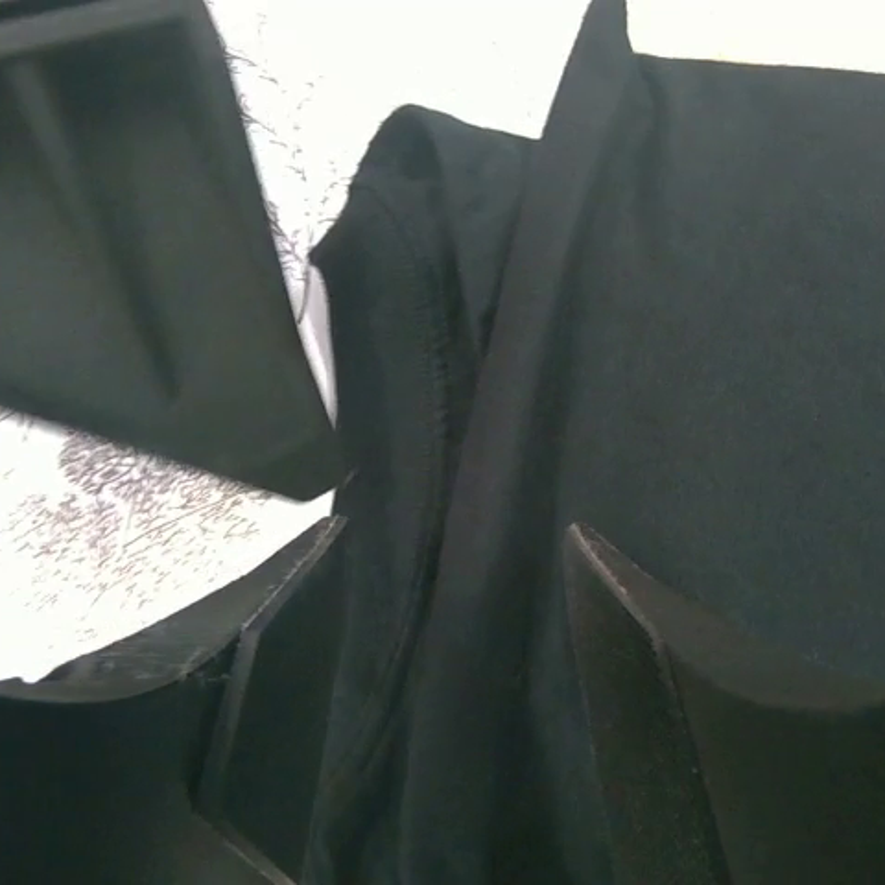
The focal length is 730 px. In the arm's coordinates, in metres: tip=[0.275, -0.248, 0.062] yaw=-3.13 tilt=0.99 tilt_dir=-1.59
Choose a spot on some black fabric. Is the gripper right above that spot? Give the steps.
Black fabric: pixel (775, 360)
Spot straight below the gripper: (448, 536)
Offset right in the picture ≈ 0.081 m
Offset up in the picture ≈ 0.043 m
Picture right, in the arm's axes = (cos(yaw), sin(yaw)) = (cos(-3.13), sin(-3.13)) = (-1.000, -0.012)
Picture up, in the arm's axes = (-sin(yaw), cos(yaw)) = (0.012, -1.000)
Move = offset right × picture right + offset up × picture up = 0.081 × (-1.000, -0.012) + 0.043 × (0.012, -1.000) = (-0.080, -0.044) m
New position = tip + move = (0.275, -0.248) + (-0.080, -0.044) = (0.195, -0.292) m
Distance to move = √((-0.080)² + (-0.044)²) = 0.091 m
Lined up (within 0.02 m)? 0.091 ≥ 0.02, so no
